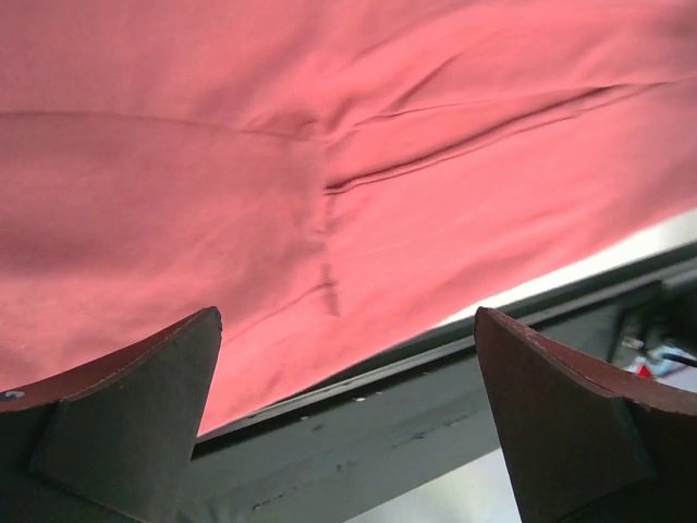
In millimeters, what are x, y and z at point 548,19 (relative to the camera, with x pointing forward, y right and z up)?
(213, 106, 129)

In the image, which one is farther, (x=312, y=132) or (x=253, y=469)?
(x=253, y=469)

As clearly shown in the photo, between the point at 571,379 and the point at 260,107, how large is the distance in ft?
0.508

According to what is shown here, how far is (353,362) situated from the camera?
0.258m

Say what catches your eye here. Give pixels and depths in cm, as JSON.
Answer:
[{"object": "rose-red tee", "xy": [328, 109], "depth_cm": 19.1}]

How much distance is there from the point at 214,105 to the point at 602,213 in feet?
0.922

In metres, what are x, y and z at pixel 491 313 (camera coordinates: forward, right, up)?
(0.131, 0.046, -0.014)

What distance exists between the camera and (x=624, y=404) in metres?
0.066

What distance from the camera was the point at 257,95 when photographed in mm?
176

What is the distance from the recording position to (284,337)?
9.42 inches

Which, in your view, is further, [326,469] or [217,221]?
[326,469]

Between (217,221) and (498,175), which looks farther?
(498,175)

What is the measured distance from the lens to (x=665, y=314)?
1.350 feet

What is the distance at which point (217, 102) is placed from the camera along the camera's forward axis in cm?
17.1

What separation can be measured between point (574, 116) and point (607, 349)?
0.260 metres

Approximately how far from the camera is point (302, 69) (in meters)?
0.178

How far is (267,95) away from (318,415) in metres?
0.201

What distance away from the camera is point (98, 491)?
0.077m
